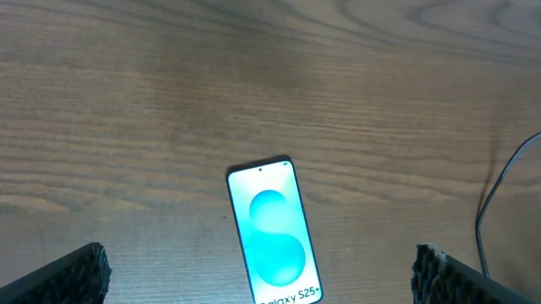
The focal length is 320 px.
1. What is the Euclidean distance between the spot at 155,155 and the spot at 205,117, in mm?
Straight line: 65 millimetres.
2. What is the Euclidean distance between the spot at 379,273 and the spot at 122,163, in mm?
Straight line: 308 millimetres.
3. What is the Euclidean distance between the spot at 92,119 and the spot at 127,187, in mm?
Straight line: 77 millimetres.
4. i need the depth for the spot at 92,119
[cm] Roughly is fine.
About 31 centimetres.
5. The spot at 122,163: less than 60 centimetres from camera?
yes
